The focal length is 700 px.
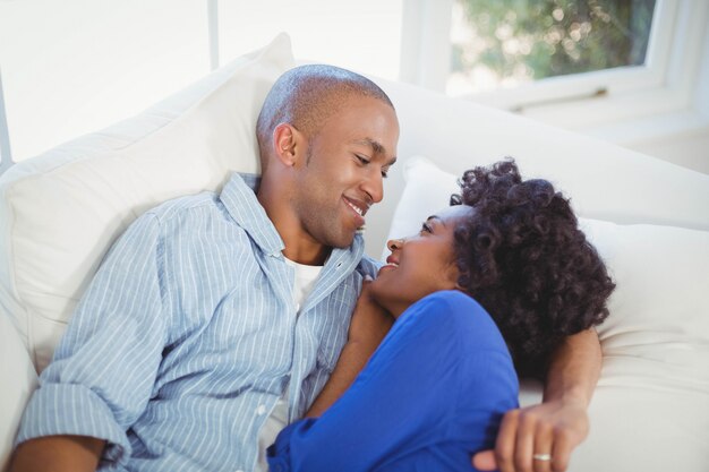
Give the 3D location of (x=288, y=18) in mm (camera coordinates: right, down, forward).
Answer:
(-180, -590, 1892)

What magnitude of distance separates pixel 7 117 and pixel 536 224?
46.3 inches

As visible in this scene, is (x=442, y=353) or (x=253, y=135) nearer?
(x=442, y=353)

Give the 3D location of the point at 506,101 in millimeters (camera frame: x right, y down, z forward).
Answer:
(524, -464, 2400)

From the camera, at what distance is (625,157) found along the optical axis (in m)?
1.48

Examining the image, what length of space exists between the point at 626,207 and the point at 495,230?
0.44 meters

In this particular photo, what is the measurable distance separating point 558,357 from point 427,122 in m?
0.68

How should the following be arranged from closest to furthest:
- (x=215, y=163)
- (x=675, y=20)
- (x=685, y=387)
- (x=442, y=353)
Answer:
1. (x=442, y=353)
2. (x=685, y=387)
3. (x=215, y=163)
4. (x=675, y=20)

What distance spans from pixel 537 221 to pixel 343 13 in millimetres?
1112

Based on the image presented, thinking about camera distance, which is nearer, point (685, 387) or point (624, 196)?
point (685, 387)

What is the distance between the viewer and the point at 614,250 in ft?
3.95

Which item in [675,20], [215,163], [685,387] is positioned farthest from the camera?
[675,20]

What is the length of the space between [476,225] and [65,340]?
25.0 inches

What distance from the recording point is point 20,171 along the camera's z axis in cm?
108

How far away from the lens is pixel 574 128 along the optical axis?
2465 millimetres

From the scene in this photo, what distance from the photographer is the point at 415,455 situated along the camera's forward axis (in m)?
0.87

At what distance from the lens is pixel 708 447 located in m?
1.04

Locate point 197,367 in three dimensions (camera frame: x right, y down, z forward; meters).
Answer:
(-0.24, 0.20, 1.07)

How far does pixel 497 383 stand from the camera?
0.85 meters

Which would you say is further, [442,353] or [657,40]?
[657,40]

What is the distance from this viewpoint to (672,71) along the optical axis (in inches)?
104

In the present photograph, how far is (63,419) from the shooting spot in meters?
0.90

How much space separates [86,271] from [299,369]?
0.37m
